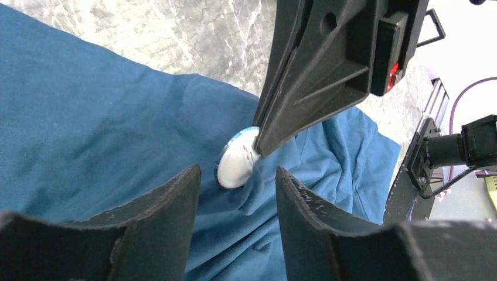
<question>Looking at this frame, how far are the fingertips from the garment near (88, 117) (m)?</question>
<answer>0.124</answer>
<question>Give the depth of the brooch relative to the camera. Give it in m.</question>
<answer>0.149</answer>
